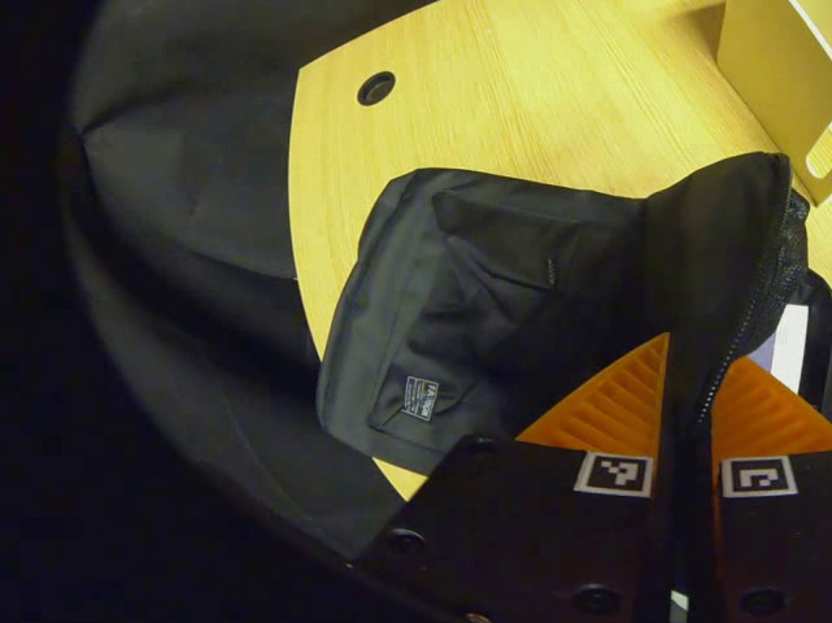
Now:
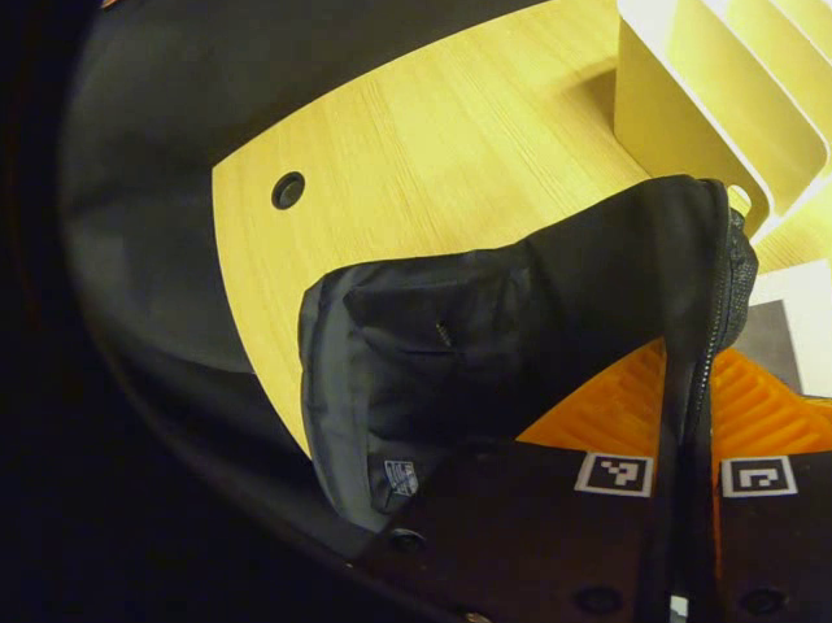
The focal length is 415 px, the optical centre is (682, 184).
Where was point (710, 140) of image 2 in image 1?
[822, 70]
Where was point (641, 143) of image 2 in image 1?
[743, 68]
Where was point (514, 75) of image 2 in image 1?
[622, 1]
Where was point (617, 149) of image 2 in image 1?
[716, 75]
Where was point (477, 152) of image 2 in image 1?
[575, 67]
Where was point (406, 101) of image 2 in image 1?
[509, 16]
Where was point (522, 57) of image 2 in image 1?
out of view
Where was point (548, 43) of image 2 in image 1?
out of view
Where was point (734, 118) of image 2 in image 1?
out of view
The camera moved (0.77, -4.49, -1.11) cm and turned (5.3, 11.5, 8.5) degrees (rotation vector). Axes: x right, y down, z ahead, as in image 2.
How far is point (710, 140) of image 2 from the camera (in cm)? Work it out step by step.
In image 1: (822, 70)
Lens distortion: too large to triangulate
Depth by eye: about 32.6 cm
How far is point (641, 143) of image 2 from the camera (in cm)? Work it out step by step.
In image 1: (743, 68)
Lens distortion: too large to triangulate
Depth by eye: about 43.7 cm
